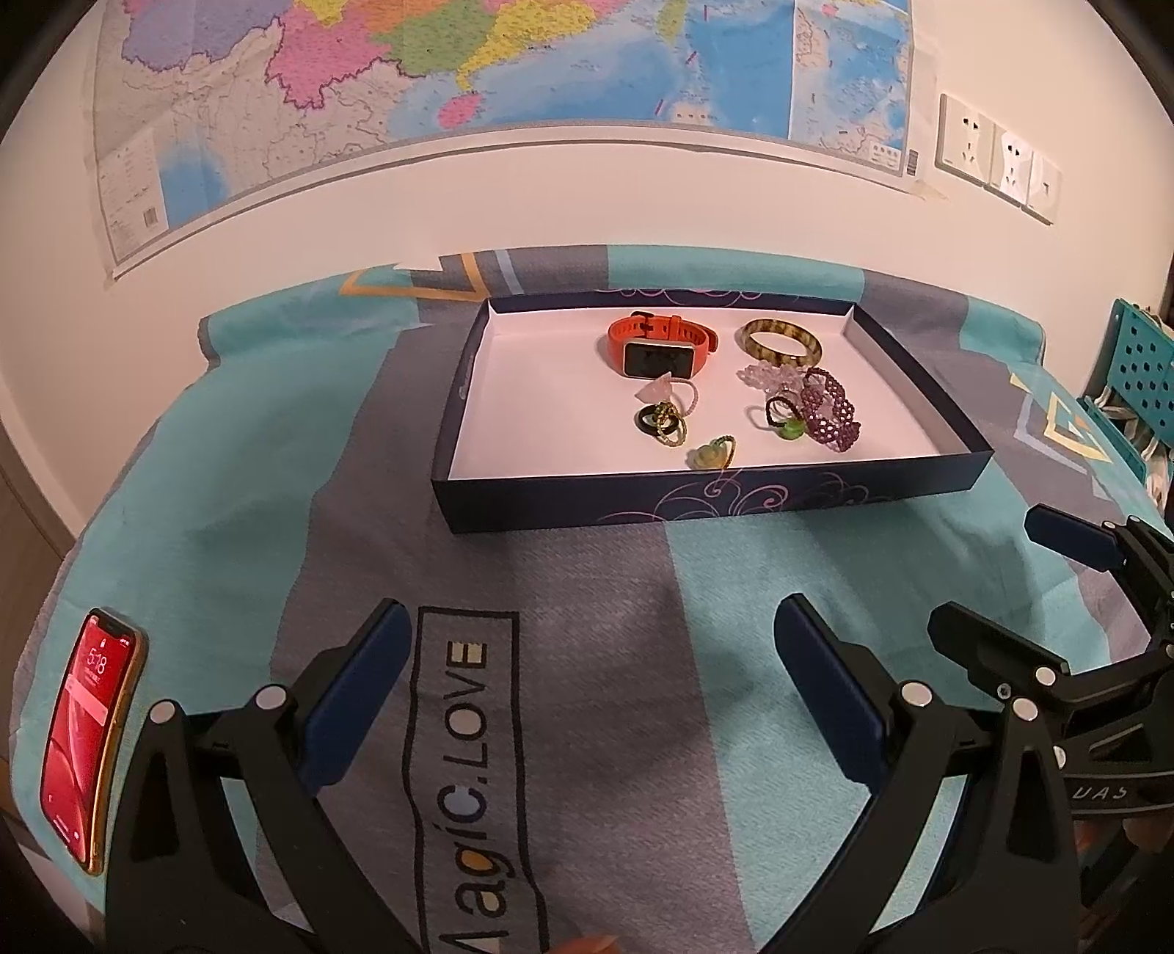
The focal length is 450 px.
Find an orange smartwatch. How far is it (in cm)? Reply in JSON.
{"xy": [650, 346], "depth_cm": 25.4}
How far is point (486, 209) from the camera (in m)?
0.328
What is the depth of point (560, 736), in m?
0.130
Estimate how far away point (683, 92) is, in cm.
26.2
